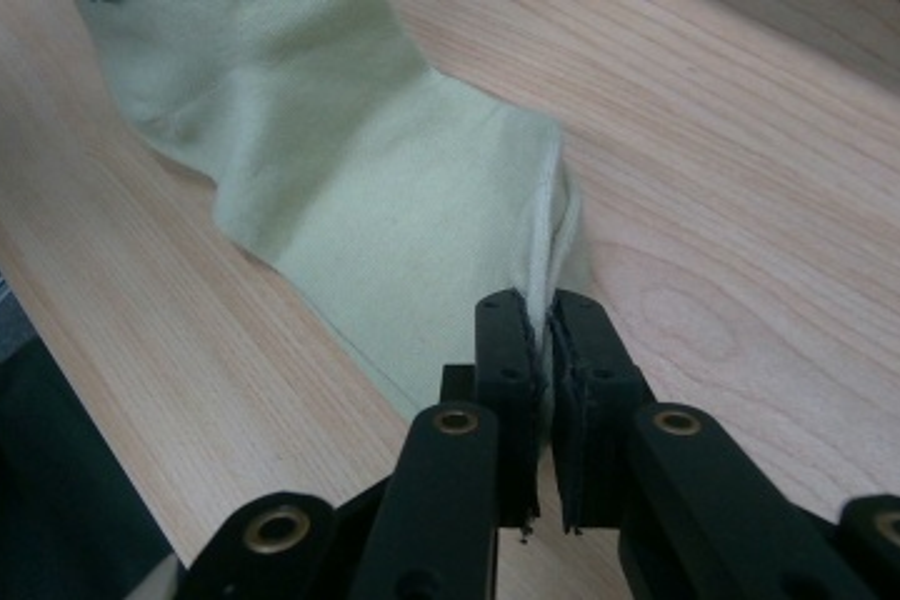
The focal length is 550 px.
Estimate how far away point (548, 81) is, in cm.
16.1
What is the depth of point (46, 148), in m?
0.21
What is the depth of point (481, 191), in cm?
14.7
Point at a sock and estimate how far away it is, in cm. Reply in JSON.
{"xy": [373, 161], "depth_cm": 16.6}
